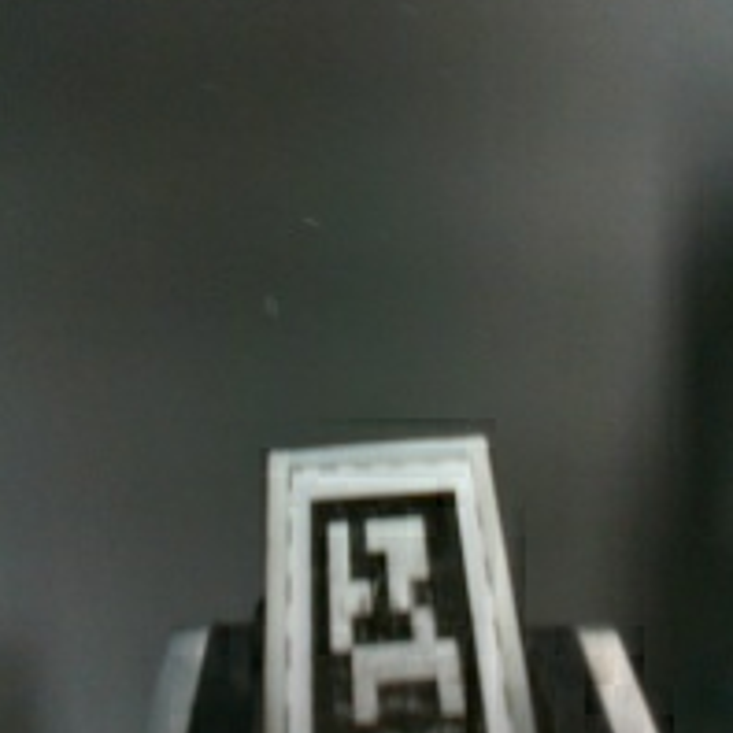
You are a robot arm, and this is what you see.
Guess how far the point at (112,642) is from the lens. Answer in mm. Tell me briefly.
Estimated at 186 mm.
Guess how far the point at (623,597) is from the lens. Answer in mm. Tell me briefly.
Estimated at 194 mm.
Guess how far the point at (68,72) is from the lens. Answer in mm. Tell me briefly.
Estimated at 185 mm.
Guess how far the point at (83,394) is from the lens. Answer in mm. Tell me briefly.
Estimated at 185 mm.
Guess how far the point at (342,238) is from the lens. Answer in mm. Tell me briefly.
Estimated at 189 mm.
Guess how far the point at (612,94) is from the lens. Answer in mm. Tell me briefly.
Estimated at 193 mm.
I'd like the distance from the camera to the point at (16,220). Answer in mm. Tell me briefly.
The depth is 184 mm.
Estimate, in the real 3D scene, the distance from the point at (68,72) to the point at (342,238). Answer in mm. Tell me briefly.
It comes to 92 mm.
